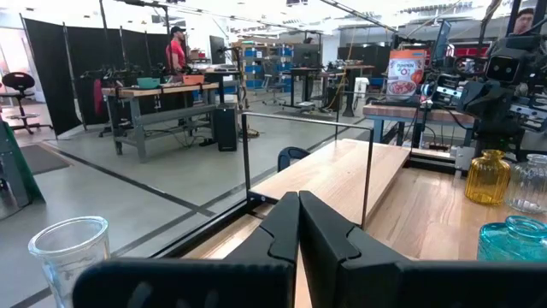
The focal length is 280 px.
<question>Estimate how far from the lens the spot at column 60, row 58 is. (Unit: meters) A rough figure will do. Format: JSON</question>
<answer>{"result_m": 4.0}</answer>
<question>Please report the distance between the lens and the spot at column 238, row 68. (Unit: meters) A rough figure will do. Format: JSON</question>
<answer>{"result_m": 4.8}</answer>
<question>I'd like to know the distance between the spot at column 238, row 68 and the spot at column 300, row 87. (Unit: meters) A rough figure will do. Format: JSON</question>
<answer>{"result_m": 1.3}</answer>
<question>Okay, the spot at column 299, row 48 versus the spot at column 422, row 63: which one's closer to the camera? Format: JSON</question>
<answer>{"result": "spot at column 422, row 63"}</answer>
